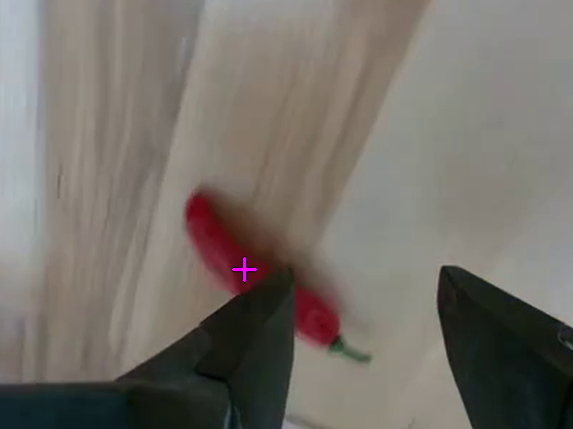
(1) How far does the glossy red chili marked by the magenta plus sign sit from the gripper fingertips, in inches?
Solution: 1.3
